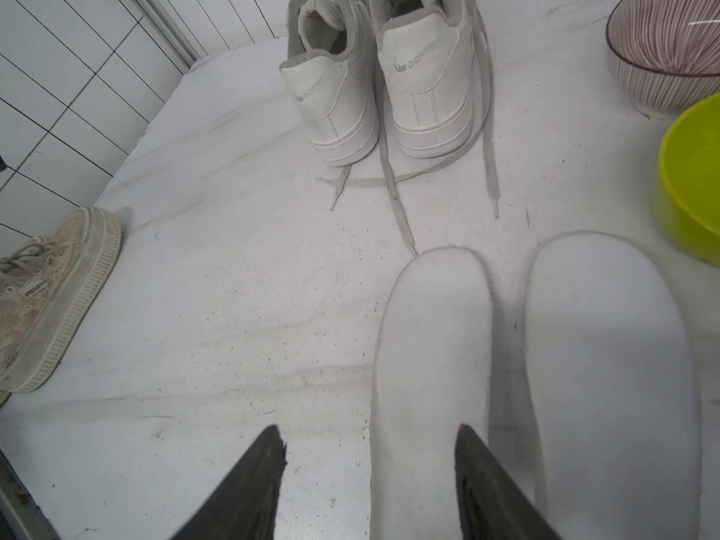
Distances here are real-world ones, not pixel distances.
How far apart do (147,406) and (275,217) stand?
22.7 centimetres

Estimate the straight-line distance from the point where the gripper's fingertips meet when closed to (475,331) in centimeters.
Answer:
14.0

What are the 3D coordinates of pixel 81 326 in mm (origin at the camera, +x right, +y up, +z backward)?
(-379, -73, -423)

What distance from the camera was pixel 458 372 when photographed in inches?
7.91

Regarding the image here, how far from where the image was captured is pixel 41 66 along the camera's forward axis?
533 millimetres

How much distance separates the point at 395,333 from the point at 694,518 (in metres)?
0.169

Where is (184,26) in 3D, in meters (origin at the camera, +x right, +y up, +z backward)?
(-0.375, 0.487, -0.656)

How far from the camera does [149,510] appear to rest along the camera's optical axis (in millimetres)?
263

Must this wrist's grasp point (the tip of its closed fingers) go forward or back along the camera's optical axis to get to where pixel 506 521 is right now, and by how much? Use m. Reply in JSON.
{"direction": "back", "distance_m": 0.035}

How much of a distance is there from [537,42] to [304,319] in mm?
374

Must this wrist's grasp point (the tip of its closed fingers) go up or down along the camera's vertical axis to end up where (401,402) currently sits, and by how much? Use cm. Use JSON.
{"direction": "down", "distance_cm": 3.3}

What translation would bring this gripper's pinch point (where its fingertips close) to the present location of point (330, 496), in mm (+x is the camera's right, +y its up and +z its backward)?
(-23, -98, -118)

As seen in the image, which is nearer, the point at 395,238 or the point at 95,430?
the point at 395,238

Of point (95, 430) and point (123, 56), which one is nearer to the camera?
point (95, 430)

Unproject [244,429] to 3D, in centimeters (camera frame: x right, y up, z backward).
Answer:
(-9.8, -12.7, -26.1)

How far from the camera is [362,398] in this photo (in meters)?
0.234

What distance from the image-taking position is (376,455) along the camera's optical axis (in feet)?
0.647

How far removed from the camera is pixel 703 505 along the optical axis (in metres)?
0.147

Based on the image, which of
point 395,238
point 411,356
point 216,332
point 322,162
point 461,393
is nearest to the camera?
point 461,393

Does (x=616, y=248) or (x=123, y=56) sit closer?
(x=616, y=248)

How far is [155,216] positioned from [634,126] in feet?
1.944

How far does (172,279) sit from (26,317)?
0.603ft

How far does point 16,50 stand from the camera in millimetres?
507

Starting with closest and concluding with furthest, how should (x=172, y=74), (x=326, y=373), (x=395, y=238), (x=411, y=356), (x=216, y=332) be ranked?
(x=411, y=356), (x=326, y=373), (x=395, y=238), (x=216, y=332), (x=172, y=74)

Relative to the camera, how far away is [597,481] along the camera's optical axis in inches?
5.72

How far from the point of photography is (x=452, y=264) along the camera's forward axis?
0.797 ft

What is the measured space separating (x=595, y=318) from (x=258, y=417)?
261mm
